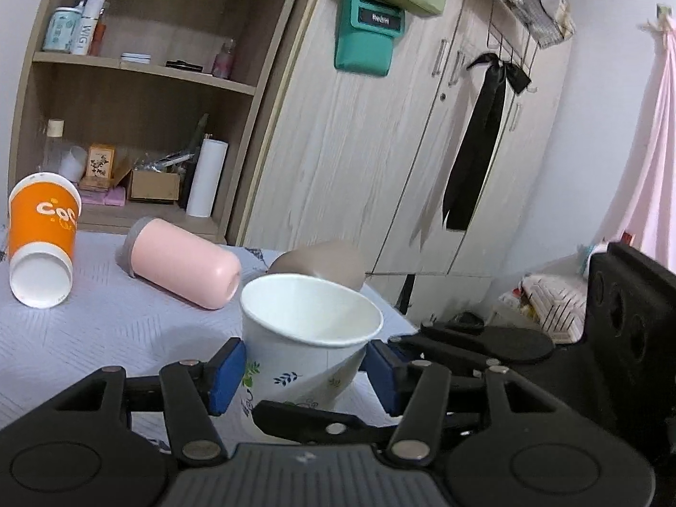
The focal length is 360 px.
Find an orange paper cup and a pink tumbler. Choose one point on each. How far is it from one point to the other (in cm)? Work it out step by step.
Orange paper cup: pixel (45, 204), depth ≈ 25.9 cm
Pink tumbler: pixel (159, 252), depth ≈ 31.0 cm
Offset across the image ≈ 11.0 cm
Depth offset = 31.0 - 25.9 = 5.1 cm
Total distance = sqrt(offset across the image^2 + depth offset^2) = sqrt(11.0^2 + 5.1^2) = 12.1 cm
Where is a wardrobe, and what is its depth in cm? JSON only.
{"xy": [356, 161], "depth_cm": 74.3}
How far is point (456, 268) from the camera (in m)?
1.143
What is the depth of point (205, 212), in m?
0.777
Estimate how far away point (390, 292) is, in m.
1.013
